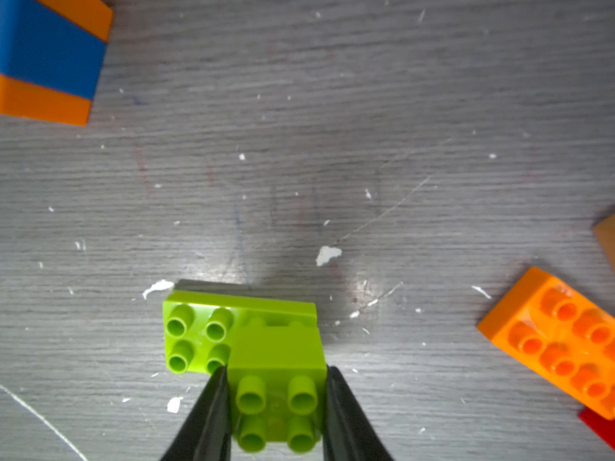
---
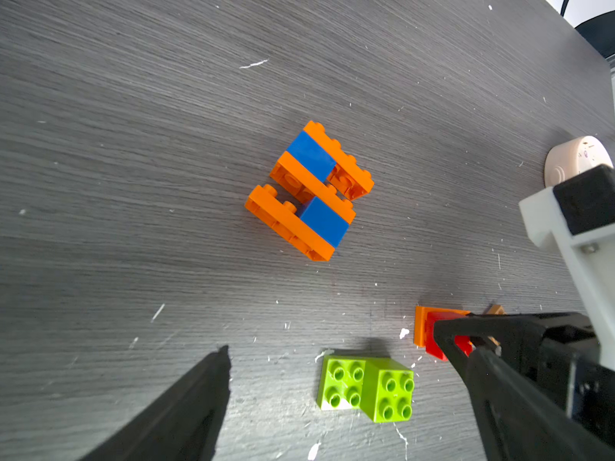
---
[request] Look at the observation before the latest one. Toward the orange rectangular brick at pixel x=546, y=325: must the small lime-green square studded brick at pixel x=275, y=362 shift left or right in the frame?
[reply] right
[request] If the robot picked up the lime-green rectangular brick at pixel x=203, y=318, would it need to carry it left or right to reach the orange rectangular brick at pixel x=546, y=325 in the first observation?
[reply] right
